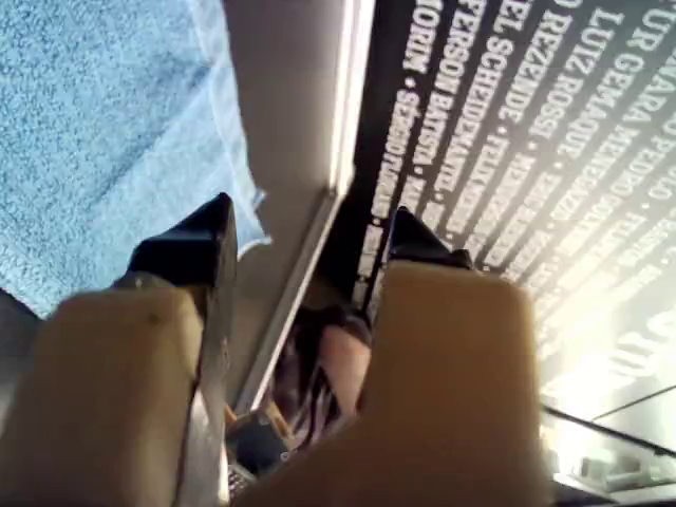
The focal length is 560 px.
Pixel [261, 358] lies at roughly 732 mm from the camera.
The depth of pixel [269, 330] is 739 mm.
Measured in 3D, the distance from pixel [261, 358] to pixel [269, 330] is 39 mm.
